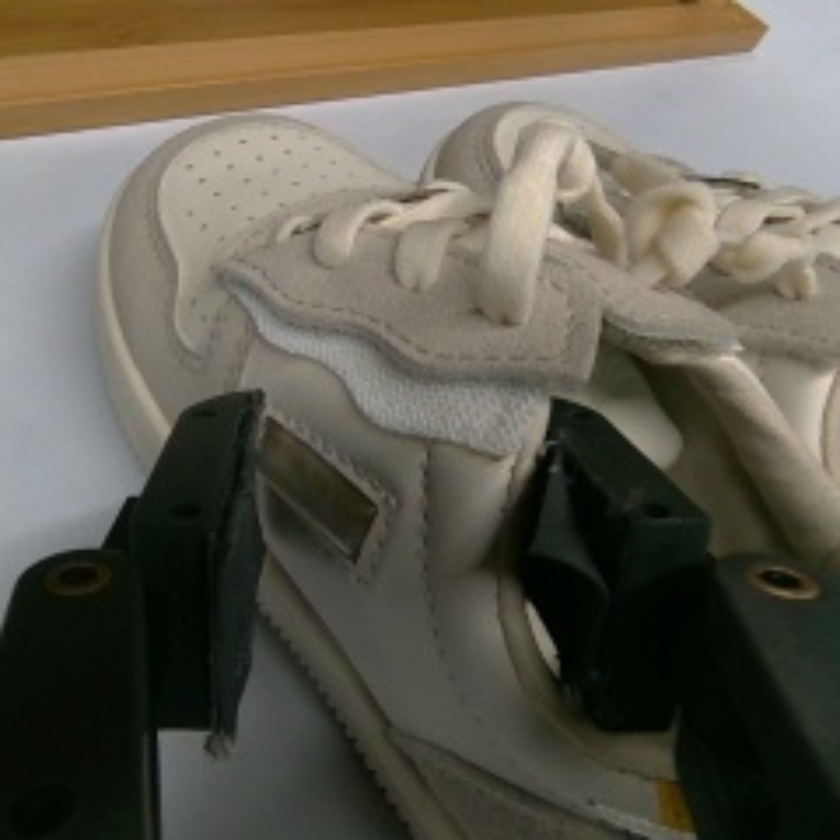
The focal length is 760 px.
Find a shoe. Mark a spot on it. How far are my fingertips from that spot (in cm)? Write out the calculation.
Where the fingertips would meet: pixel (386, 471), depth ≈ 11.4 cm
Shoe: pixel (334, 288), depth ≈ 9.1 cm
Ahead = object depth − fingertip depth = 9.1 − 11.4 = -2.3 cm
Right of the fingertips ≈ -0.8 cm
Down from the fingertips ≈ -2.3 cm
Distance = √(ahead² + right² + down²) = √((-2.3)² + (-0.8)² + (-2.3)²) = 3.3 cm
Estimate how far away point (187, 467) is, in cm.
8.0
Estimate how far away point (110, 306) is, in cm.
13.5
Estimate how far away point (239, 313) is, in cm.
9.7
